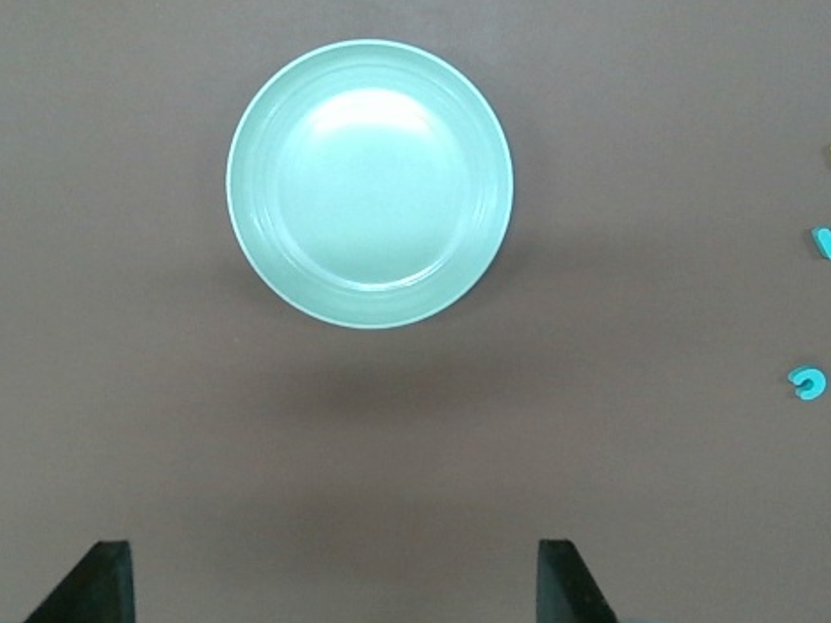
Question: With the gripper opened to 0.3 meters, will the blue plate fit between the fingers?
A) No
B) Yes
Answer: B)

